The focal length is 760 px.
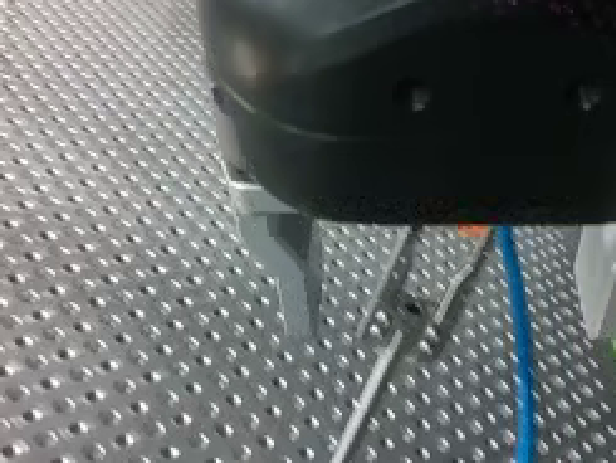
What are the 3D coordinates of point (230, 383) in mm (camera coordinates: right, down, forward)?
(-39, 77, 387)

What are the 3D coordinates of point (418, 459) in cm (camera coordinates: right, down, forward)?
(5.6, 11.6, 37.9)

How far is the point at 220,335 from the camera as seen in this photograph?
1.358 ft

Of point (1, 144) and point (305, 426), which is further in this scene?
point (1, 144)

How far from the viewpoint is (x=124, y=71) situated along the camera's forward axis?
626mm

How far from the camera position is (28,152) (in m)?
0.501

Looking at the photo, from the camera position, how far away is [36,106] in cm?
54.6

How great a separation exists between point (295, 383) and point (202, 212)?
0.153 meters

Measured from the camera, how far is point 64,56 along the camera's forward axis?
0.616 metres

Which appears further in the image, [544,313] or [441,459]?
[544,313]

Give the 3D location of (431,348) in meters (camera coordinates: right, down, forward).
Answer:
(0.046, 0.044, 0.283)

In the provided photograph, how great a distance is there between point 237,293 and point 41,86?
23.5 centimetres

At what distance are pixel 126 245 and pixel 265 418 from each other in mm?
141

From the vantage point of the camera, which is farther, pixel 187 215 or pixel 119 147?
pixel 119 147

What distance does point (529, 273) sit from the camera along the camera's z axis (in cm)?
55.9

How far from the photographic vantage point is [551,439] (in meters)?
0.417

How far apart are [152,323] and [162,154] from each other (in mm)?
172

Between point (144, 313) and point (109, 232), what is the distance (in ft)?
0.224

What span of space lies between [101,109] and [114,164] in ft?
0.231

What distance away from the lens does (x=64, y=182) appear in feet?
1.595

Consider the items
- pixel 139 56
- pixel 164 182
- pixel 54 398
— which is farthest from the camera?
pixel 139 56

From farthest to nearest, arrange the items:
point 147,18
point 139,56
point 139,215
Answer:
point 147,18 → point 139,56 → point 139,215

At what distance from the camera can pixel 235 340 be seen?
1.355ft
